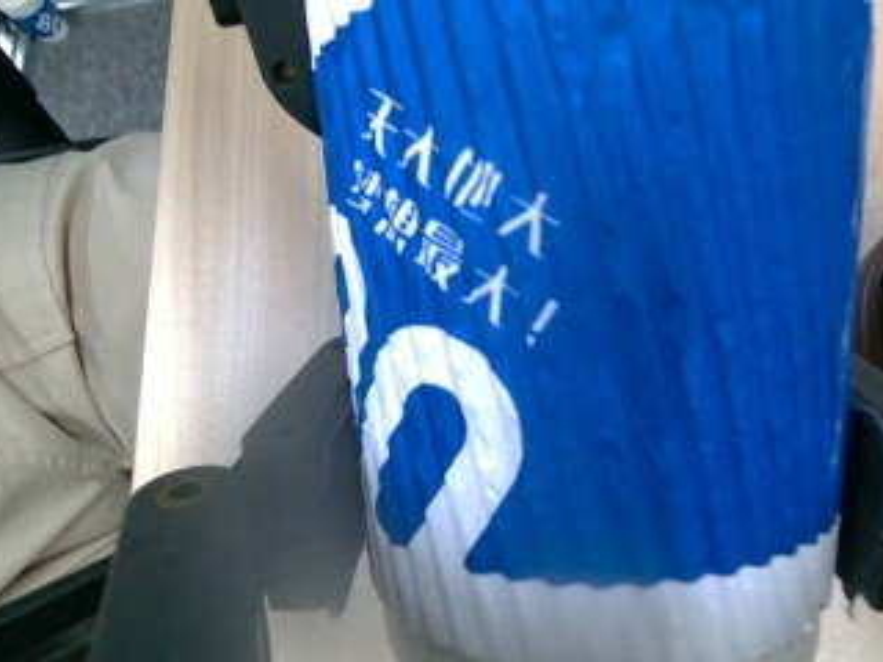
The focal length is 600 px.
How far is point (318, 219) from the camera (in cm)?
19.6
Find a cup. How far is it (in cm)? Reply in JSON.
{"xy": [597, 277], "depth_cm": 5.5}
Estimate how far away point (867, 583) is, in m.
0.073
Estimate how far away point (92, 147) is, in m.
0.310
